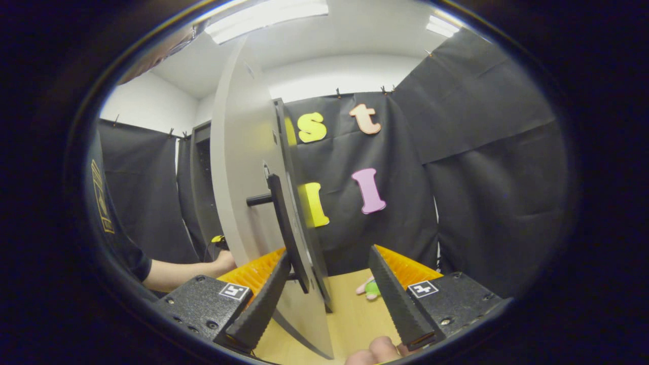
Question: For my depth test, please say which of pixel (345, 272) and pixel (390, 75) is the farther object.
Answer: pixel (390, 75)

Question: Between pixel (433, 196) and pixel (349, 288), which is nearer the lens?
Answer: pixel (349, 288)

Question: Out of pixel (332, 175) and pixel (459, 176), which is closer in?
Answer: pixel (459, 176)

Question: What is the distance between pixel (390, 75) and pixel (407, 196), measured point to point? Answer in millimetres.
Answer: 1298

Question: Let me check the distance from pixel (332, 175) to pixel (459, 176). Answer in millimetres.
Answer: 762

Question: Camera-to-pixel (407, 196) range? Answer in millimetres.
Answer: 923

